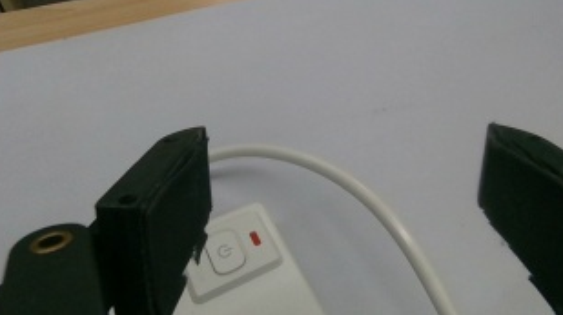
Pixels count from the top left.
With a gradient filter shading the upper part of the frame, which of the white power strip or the white power button located at (226, 254) receives heavier shading?
the white power button
If the picture loses rows of pixels from its bottom, does the white power strip outlast the white power button located at (226, 254)?
no
